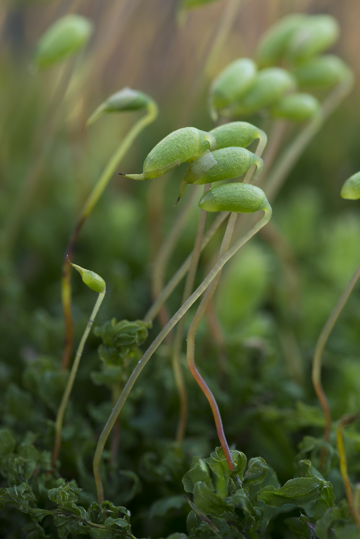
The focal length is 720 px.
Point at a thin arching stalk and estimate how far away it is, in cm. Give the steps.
Position in the image: (160, 340)
Edge pixels: (98, 496), (266, 209)
Apparent size = sqrt((266 - 98)^2 + (496 - 209)^2) = 333 px
Physical size ≈ 2.0 cm
Depth = focal length * physical size / apparent size = 720 * 2.0 / 333 = 4.3 cm
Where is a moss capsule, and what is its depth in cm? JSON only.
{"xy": [234, 198], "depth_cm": 4.1}
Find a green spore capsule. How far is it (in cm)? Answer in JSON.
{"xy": [175, 152], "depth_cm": 4.1}
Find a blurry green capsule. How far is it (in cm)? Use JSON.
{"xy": [223, 166], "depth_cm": 4.2}
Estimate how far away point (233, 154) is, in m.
0.04
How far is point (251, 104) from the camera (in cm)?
5.5
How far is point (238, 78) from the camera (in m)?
0.05
